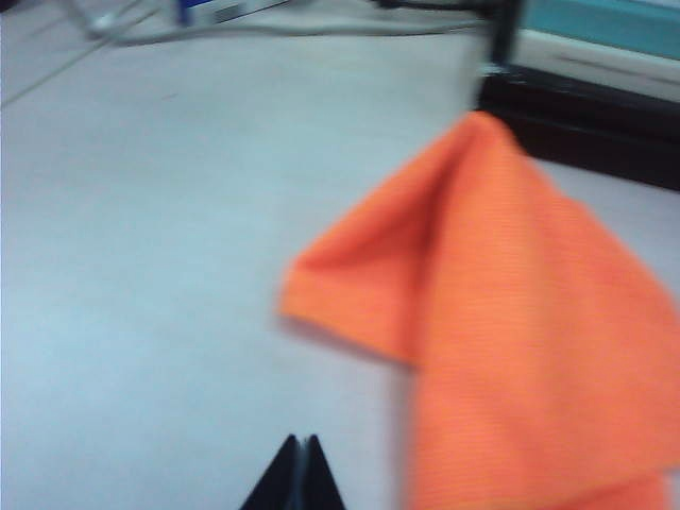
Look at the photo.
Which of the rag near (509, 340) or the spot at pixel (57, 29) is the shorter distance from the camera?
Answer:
The rag near (509, 340).
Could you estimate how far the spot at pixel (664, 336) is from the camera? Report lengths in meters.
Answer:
Approx. 0.239 meters.
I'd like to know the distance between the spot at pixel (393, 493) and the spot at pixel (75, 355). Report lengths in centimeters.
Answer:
Approx. 14.9 centimeters.
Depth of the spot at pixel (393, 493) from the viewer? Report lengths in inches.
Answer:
Approx. 7.4 inches.
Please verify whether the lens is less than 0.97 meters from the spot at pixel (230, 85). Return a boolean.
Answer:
True
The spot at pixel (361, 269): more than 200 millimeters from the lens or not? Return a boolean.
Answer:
True
